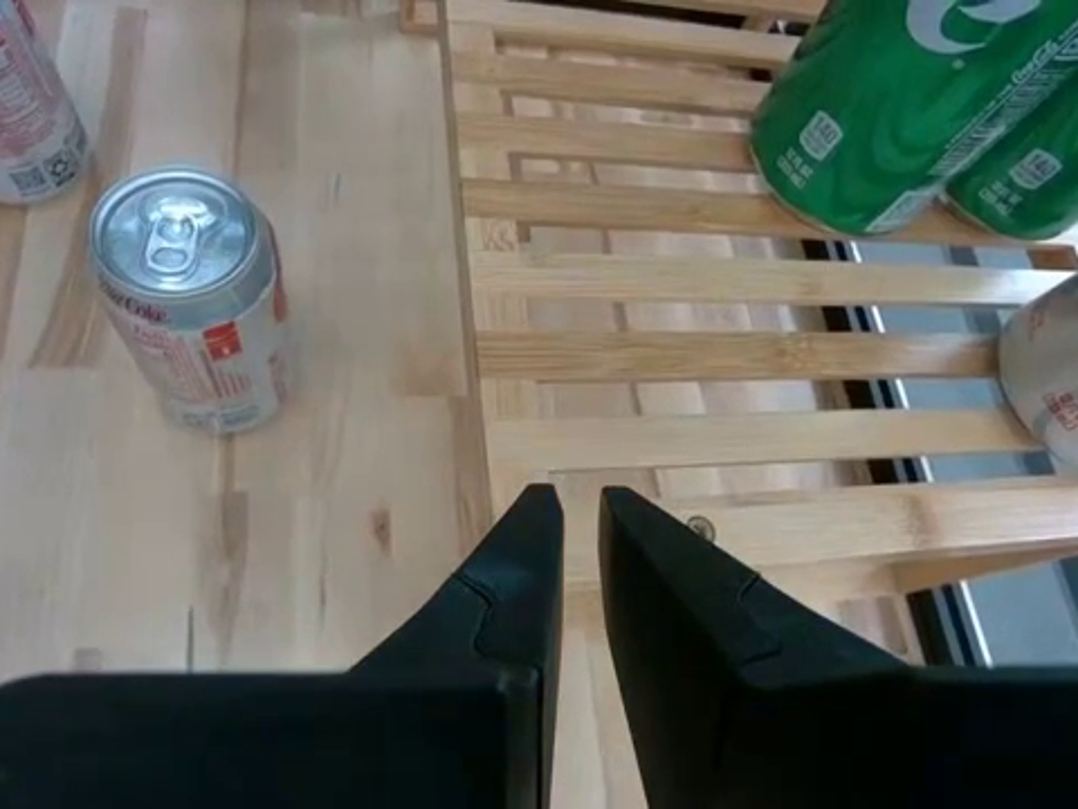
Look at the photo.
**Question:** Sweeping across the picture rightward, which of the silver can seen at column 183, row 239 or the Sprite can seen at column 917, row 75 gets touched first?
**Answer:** the silver can

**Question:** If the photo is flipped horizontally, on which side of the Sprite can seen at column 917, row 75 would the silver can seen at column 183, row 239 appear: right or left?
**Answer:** right

